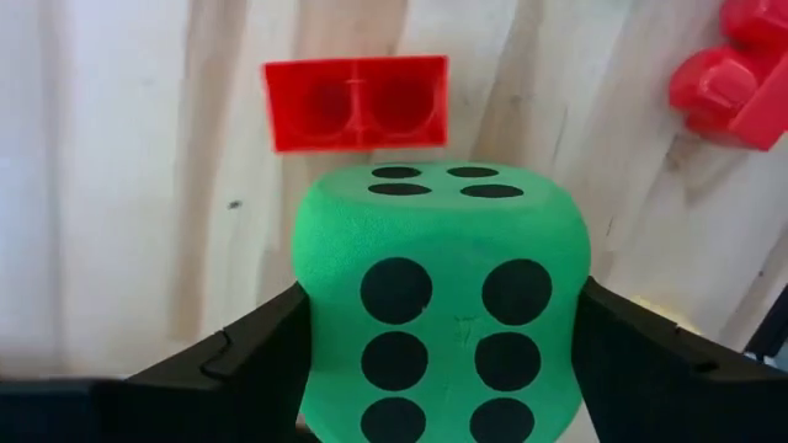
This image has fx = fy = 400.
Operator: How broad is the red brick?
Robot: 3cm
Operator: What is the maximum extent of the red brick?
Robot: 6cm
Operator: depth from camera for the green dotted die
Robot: 9cm
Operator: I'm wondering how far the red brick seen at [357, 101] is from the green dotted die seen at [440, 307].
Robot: 8cm
